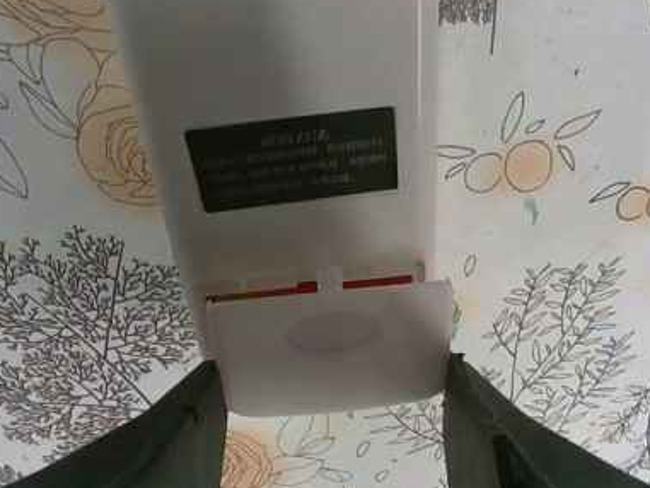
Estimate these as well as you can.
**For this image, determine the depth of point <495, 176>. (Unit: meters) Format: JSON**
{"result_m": 0.148}

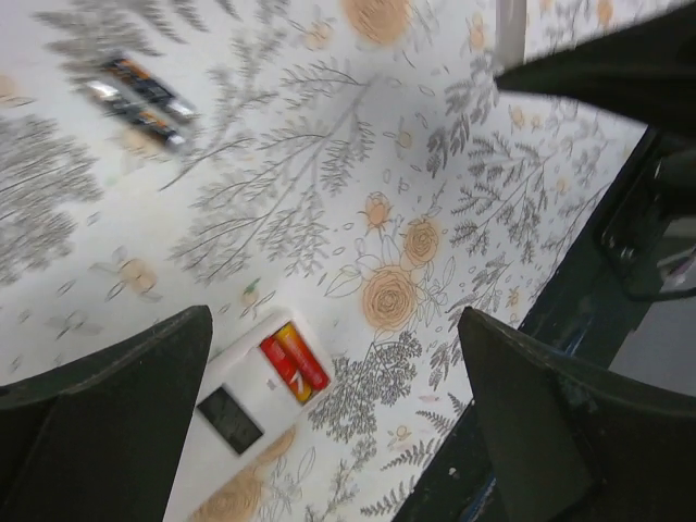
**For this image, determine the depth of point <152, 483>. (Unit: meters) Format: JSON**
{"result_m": 0.104}

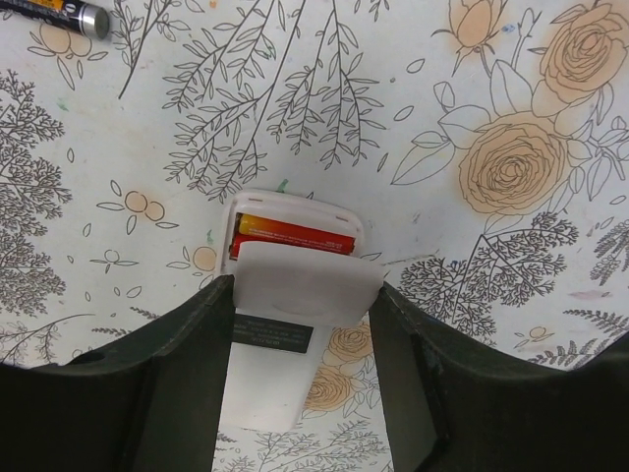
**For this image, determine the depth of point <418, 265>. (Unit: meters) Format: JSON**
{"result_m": 0.167}

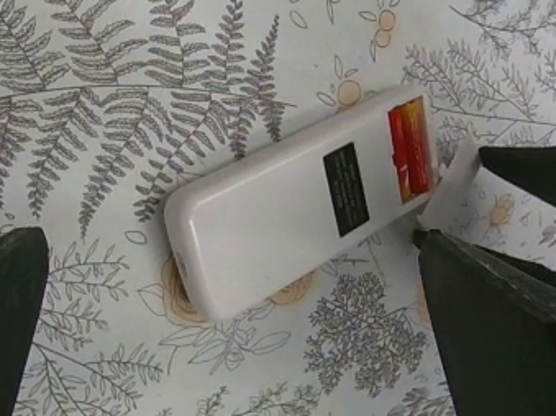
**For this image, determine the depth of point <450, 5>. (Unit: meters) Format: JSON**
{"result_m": 0.299}

